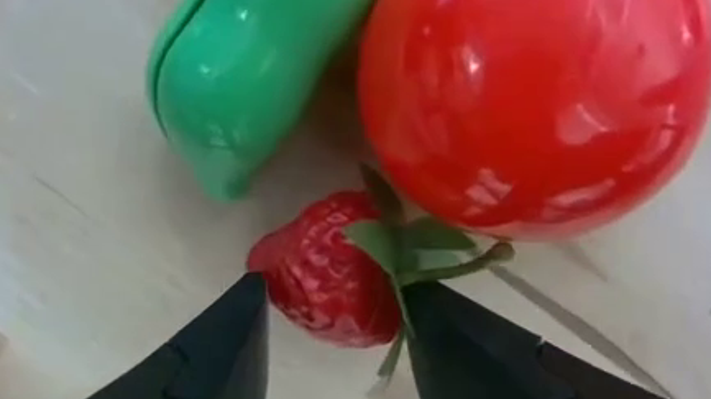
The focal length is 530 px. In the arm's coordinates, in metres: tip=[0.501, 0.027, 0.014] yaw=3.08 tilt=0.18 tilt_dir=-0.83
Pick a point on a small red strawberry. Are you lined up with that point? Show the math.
Small red strawberry: at (327, 288)
Going straight down, the gripper lands at: (354, 299)
Gap right in the image: about -0.005 m
Gap up in the image: about 0.003 m
Image right, in the arm's axes = (cos(yaw), sin(yaw)) = (cos(3.08), sin(3.08)) = (-0.998, 0.062)
Image up, in the arm's axes = (-sin(yaw), cos(yaw)) = (-0.062, -0.998)
Move = gap right * image right + gap up * image up = -0.005 * (-0.998, 0.062) + 0.003 * (-0.062, -0.998) = (0.005, -0.003) m
Target = tip + move = (0.501, 0.027) + (0.005, -0.003) = (0.506, 0.024) m
Distance to move = sqrt(0.005^2 + (-0.003)^2) = 0.006 m
Lined up (within 0.02 m)? 0.006 < 0.02, so yes
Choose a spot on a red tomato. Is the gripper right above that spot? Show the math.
Red tomato: at (532, 68)
Going straight down, the gripper lands at: (354, 299)
Gap right in the image: about 0.024 m
Gap up in the image: about 0.045 m
Image right, in the arm's axes = (cos(yaw), sin(yaw)) = (cos(3.08), sin(3.08)) = (-0.998, 0.062)
Image up, in the arm's axes = (-sin(yaw), cos(yaw)) = (-0.062, -0.998)
Move = gap right * image right + gap up * image up = 0.024 * (-0.998, 0.062) + 0.045 * (-0.062, -0.998) = (-0.027, -0.043) m
Target = tip + move = (0.501, 0.027) + (-0.027, -0.043) = (0.474, -0.016) m
Distance to move = sqrt((-0.027)^2 + (-0.043)^2) = 0.051 m
Lined up (within 0.02 m)? 0.051 >= 0.02, so no
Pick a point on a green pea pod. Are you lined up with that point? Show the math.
Green pea pod: at (268, 33)
Going straight down, the gripper lands at: (354, 299)
Gap right in the image: about -0.015 m
Gap up in the image: about 0.051 m
Image right, in the arm's axes = (cos(yaw), sin(yaw)) = (cos(3.08), sin(3.08)) = (-0.998, 0.062)
Image up, in the arm's axes = (-sin(yaw), cos(yaw)) = (-0.062, -0.998)
Move = gap right * image right + gap up * image up = -0.015 * (-0.998, 0.062) + 0.051 * (-0.062, -0.998) = (0.012, -0.052) m
Target = tip + move = (0.501, 0.027) + (0.012, -0.052) = (0.513, -0.025) m
Distance to move = sqrt(0.012^2 + (-0.052)^2) = 0.053 m
Lined up (within 0.02 m)? 0.053 >= 0.02, so no
